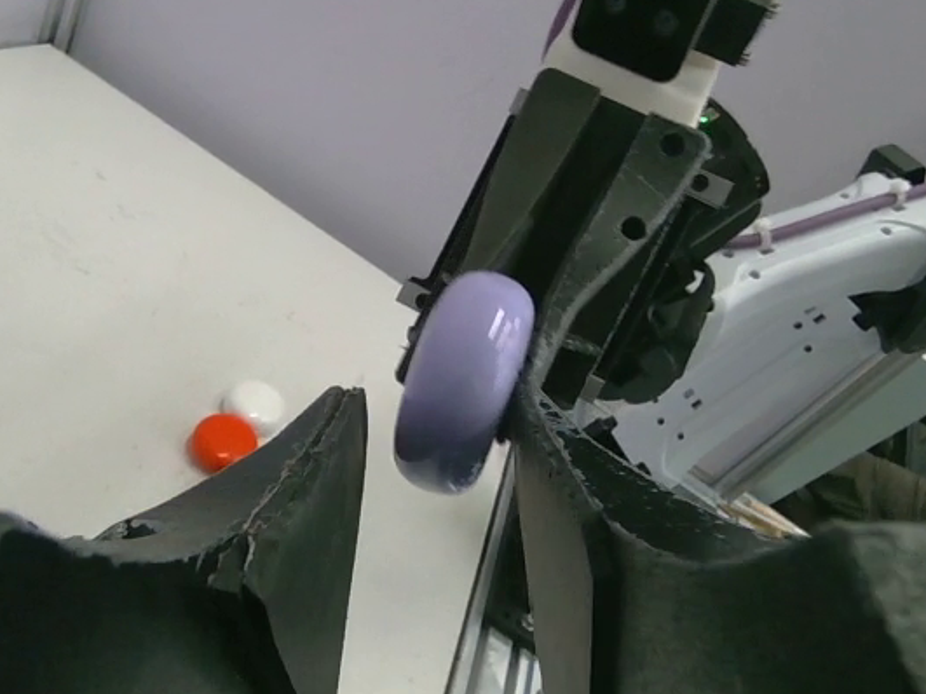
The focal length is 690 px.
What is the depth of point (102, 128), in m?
0.742
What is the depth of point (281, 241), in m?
0.767
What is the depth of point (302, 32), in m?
0.780
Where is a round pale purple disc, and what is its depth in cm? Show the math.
Pixel: (473, 346)
Opposite edges: (418, 486), (500, 274)
Size in the image = √((500 − 418)² + (486 − 274)²) = 227 px
Physical size ≈ 4.6 cm
Depth = focal length × physical size ÷ size in the image = 690 × 4.6 ÷ 227 = 14.0 cm
